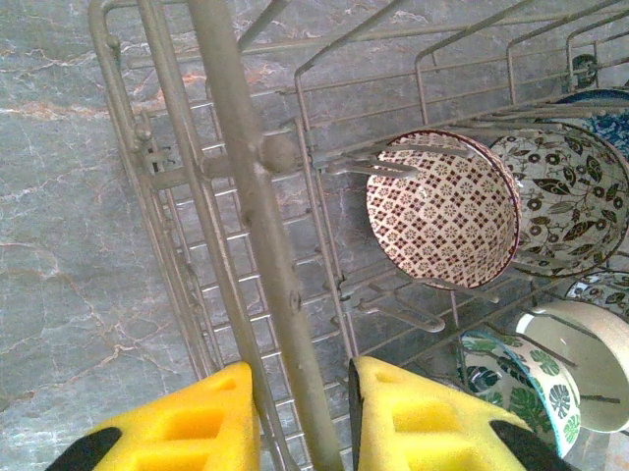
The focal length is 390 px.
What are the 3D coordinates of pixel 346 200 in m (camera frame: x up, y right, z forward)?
(0.031, 0.032, 0.335)

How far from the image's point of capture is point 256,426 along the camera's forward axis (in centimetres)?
6.6

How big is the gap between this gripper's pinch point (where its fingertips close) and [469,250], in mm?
212

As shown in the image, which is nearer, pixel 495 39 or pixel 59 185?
pixel 59 185

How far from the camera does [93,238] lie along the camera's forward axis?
0.256m

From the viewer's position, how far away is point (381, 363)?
0.087 m

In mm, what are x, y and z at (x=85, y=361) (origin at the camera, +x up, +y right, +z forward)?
(-85, -152, 259)

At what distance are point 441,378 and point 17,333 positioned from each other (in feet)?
1.196

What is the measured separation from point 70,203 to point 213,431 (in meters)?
0.232

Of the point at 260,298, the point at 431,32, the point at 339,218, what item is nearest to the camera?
the point at 260,298

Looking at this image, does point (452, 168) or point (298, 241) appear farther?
point (298, 241)

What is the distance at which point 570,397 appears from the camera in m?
0.307

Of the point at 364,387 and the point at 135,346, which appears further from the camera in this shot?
the point at 135,346

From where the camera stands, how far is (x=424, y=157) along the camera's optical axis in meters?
0.278

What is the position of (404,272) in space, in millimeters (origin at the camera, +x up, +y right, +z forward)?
(-29, 75, 307)

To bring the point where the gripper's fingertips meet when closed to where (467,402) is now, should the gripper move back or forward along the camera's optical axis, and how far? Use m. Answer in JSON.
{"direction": "back", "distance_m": 0.025}

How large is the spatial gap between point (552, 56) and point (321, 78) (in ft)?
0.983

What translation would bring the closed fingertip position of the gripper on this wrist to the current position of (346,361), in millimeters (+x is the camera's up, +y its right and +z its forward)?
(-76, 31, 249)

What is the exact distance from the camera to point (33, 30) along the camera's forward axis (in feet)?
0.765

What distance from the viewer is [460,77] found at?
0.379 meters

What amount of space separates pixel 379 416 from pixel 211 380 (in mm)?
35

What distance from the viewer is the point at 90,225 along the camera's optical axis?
25.4cm

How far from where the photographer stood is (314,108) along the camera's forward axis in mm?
316

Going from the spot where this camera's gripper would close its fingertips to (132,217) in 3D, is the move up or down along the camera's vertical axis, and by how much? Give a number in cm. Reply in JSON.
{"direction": "up", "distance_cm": 4.8}

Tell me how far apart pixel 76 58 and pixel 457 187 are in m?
0.265

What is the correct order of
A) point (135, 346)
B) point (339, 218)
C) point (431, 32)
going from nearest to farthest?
1. point (135, 346)
2. point (339, 218)
3. point (431, 32)

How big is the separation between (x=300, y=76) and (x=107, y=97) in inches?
5.56
